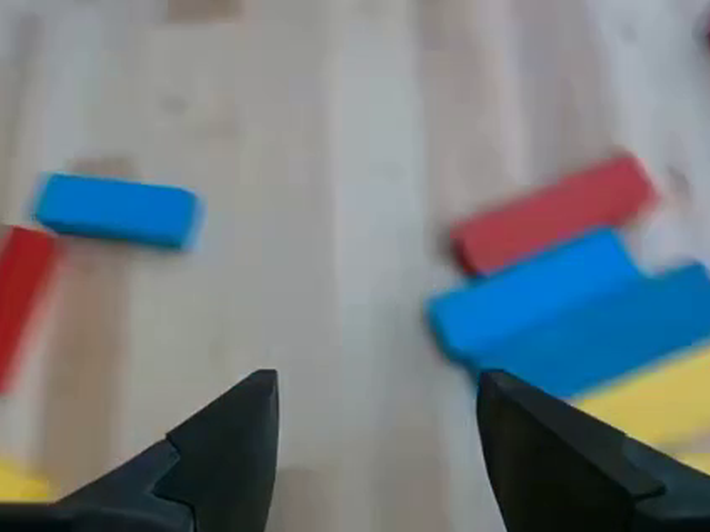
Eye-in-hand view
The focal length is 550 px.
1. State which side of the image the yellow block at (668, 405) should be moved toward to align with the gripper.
Left
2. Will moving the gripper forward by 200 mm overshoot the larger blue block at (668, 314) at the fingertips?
Yep
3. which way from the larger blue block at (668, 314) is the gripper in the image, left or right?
Left
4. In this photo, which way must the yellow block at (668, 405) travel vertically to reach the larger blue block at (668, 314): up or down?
Up
